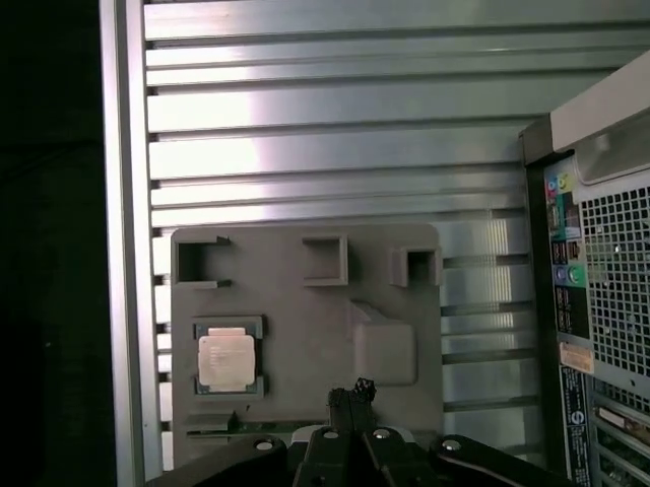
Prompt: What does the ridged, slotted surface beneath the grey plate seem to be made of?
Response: Metal, probably aluminium

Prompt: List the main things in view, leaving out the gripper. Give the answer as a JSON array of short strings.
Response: ["slotted metal work surface", "grey fixture plate with raised holders", "computer processor chip", "green circuit board", "open computer case with ports and a mesh panel"]

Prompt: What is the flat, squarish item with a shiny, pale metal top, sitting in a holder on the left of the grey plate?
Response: A computer processor (CPU)

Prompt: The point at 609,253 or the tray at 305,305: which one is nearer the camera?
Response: The point at 609,253.

